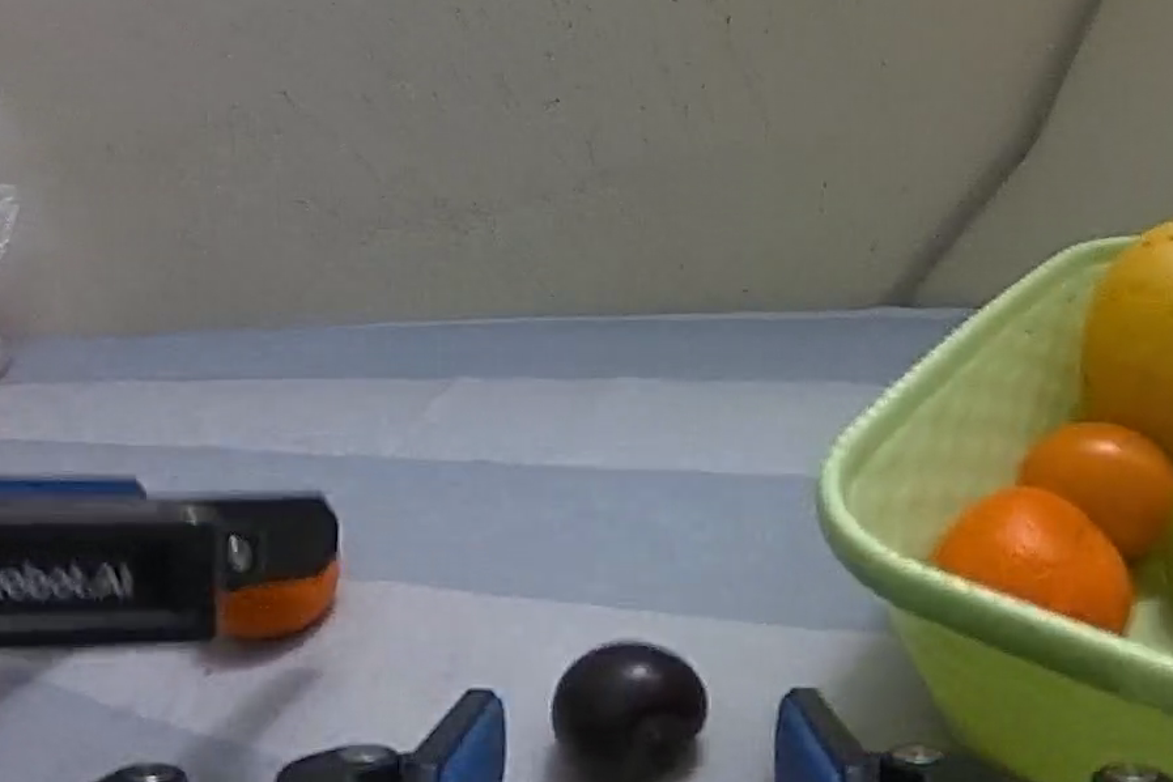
Query: For someone facing the camera, would it be right to tell them the mandarin at (x=277, y=610) is on their left compared to the dark plum?
Options: no | yes
Result: no
Query: If we cropped this photo down to only its left half, would the part of the green basket at (x=1118, y=726) still be in it?
Options: no | yes
Result: no
Query: If arms enter from the left and right edges of the photo and the nearer arm always does the grasp, should the left arm take the mandarin at (x=277, y=610)?
Options: no | yes
Result: yes
